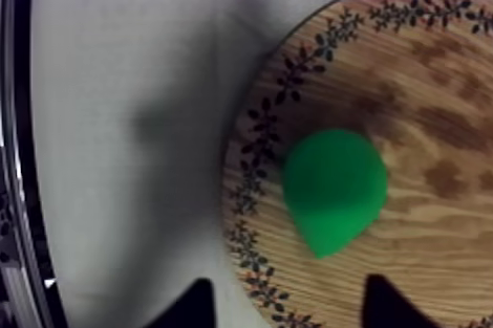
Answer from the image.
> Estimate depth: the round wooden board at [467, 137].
I'd estimate 28 cm.
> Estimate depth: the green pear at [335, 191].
I'd estimate 23 cm.
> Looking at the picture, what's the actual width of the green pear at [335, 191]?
Just about 6 cm.
